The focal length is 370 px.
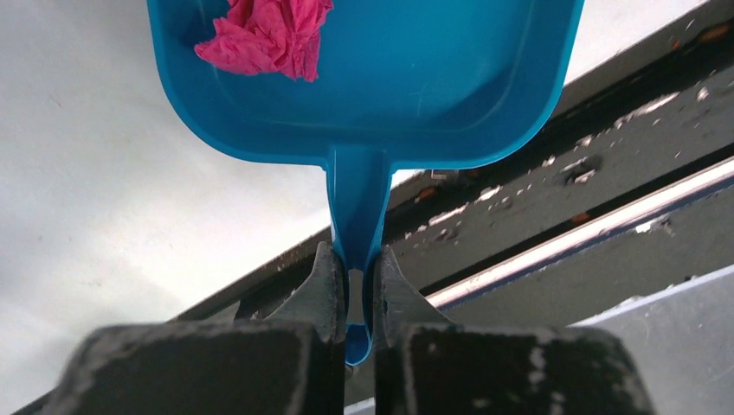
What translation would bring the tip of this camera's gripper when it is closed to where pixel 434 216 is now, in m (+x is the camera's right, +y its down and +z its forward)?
(0.035, -0.014, 0.042)

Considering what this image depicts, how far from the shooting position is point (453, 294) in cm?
22.0

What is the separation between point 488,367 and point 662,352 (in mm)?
300

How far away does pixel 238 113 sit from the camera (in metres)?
0.126

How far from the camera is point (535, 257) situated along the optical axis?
20.5 cm

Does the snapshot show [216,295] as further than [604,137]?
Yes

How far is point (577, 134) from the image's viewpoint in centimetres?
16.8

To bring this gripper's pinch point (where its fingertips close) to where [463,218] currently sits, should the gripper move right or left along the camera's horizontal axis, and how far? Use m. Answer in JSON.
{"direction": "right", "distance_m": 0.050}

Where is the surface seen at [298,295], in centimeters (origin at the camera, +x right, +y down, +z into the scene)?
(-1.8, 2.1, 9.2)

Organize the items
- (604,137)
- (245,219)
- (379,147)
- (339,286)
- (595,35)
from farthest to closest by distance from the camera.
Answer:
(245,219) → (604,137) → (595,35) → (379,147) → (339,286)

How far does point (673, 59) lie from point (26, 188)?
0.996 ft

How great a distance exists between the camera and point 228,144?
11.2 cm

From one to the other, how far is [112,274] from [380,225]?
0.183 meters

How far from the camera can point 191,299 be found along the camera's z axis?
0.227 m

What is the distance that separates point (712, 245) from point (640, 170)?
0.229ft

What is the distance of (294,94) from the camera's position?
0.416 ft

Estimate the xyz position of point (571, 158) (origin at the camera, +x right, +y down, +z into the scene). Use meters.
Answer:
(0.094, -0.023, 0.172)

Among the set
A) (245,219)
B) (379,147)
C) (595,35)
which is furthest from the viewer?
(245,219)

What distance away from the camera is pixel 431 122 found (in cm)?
13.0

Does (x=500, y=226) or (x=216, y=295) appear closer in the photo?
(x=500, y=226)

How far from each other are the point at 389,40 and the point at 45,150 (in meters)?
0.167

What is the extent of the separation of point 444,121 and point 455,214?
71 millimetres

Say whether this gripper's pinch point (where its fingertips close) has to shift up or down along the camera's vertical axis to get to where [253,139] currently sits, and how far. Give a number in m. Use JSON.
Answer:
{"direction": "up", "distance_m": 0.040}

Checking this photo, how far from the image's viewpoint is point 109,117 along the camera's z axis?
16.2cm

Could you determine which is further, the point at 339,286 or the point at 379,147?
the point at 379,147

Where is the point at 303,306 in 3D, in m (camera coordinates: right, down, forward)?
(-0.015, 0.023, 0.086)

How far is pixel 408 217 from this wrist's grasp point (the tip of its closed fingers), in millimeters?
53
